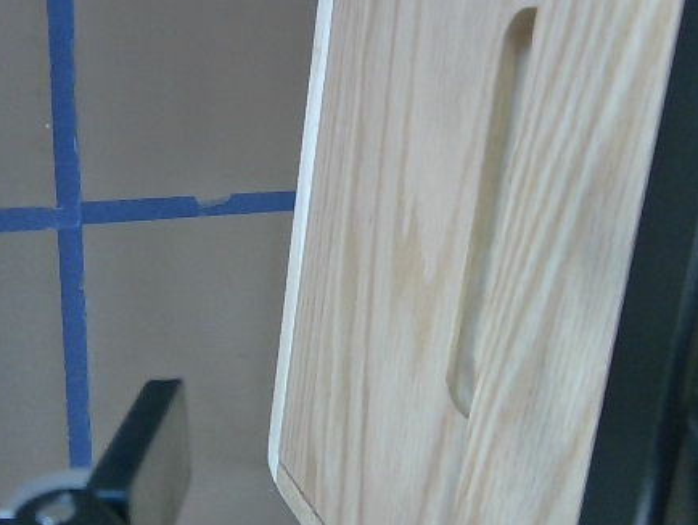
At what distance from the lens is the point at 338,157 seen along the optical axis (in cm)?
31.0

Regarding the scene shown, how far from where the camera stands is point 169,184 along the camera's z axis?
331 mm

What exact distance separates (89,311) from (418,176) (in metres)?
0.167

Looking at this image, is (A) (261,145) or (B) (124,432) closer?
(B) (124,432)

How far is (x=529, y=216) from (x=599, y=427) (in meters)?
0.072

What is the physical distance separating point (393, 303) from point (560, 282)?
91 mm

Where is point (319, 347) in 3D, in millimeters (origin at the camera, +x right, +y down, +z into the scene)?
(-13, 36, 329)

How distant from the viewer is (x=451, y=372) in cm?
24.0

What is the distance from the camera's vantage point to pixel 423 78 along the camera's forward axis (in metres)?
0.247

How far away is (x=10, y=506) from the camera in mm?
343

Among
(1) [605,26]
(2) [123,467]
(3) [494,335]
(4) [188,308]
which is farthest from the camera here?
(4) [188,308]

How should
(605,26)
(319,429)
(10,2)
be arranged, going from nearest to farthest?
1. (605,26)
2. (10,2)
3. (319,429)

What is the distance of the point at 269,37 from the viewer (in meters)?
0.330

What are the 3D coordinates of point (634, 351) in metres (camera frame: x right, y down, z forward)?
(0.050, 0.016, 0.133)

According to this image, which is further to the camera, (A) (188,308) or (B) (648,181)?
(A) (188,308)

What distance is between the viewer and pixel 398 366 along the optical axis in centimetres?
26.8

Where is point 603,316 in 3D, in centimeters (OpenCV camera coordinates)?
(6.0, 1.3, 17.6)

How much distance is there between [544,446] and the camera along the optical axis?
0.197 metres

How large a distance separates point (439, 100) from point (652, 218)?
0.122 metres

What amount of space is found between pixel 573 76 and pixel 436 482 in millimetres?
137

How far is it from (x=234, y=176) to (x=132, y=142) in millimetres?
47

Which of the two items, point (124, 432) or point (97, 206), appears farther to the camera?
point (97, 206)

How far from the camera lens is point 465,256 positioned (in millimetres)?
230
